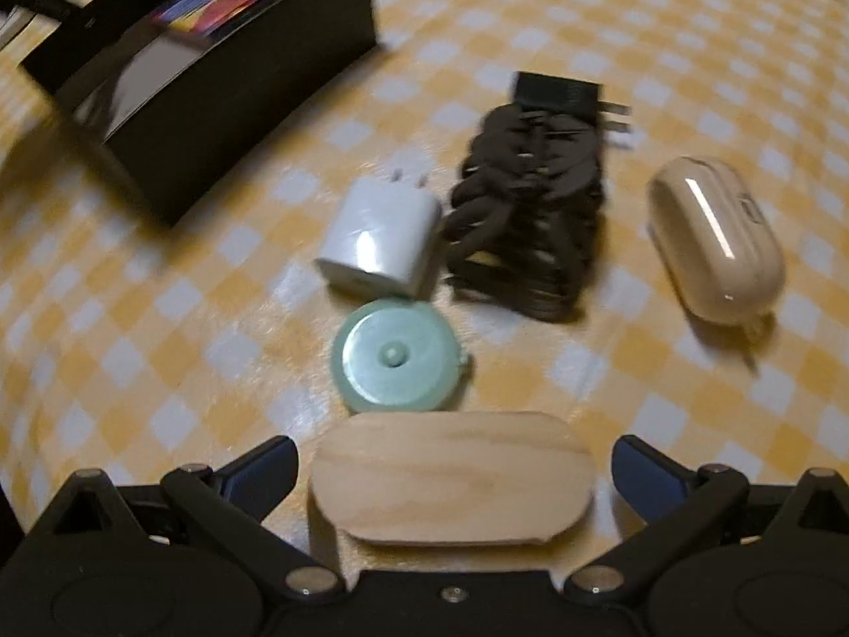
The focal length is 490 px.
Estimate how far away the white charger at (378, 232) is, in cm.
19.9
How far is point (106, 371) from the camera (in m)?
0.18
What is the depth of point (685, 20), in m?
0.27
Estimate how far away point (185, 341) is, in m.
0.19
